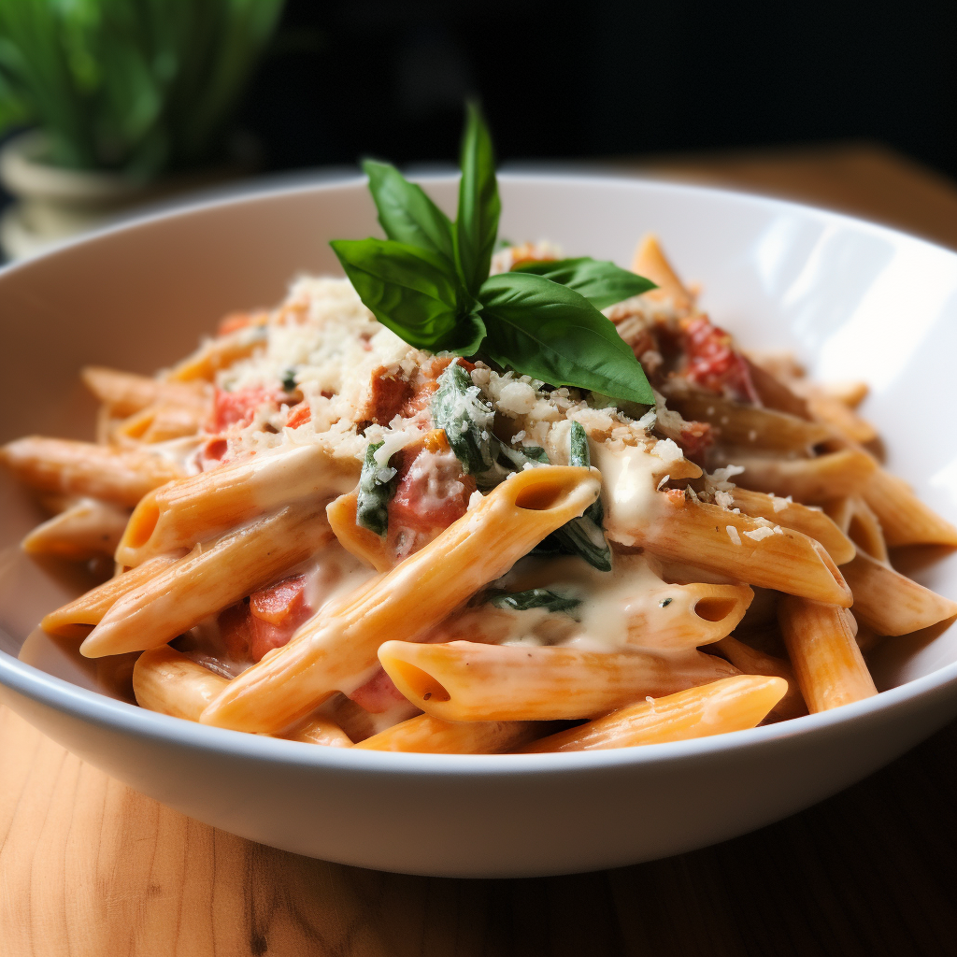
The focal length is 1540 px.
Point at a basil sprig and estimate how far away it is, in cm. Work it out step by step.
Position in the image: (480, 306)
Endpoints: (365, 170), (652, 394)
Size in pixels = sqrt((652 - 365)**2 + (394 - 170)**2) = 364 px
Physical size ~ 5.6 cm
Distance = focal length * physical size / size in pixels = 1540 * 5.6 / 364 = 23.7 cm
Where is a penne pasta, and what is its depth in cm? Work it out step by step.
Position in the image: (403, 598)
Endpoints: (220, 724), (587, 472)
Size in pixels = sqrt((587 - 220)**2 + (724 - 472)**2) = 445 px
Physical size ~ 6.2 cm
Distance = focal length * physical size / size in pixels = 1540 * 6.2 / 445 = 21.5 cm
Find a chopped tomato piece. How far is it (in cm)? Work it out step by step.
Position in the image: (716, 361)
Endpoints: (685, 322), (752, 404)
Size in pixels = sqrt((752 - 685)**2 + (404 - 322)**2) = 106 px
Physical size ~ 1.8 cm
Distance = focal length * physical size / size in pixels = 1540 * 1.8 / 106 = 26.2 cm
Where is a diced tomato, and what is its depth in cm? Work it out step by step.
Position in the image: (430, 487)
Endpoints: (417, 531), (443, 434)
Size in pixels = sqrt((443 - 417)**2 + (531 - 434)**2) = 100 px
Physical size ~ 1.5 cm
Distance = focal length * physical size / size in pixels = 1540 * 1.5 / 100 = 23.1 cm
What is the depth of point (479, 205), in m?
0.245
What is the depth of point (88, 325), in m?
0.300
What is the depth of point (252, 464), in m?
0.231
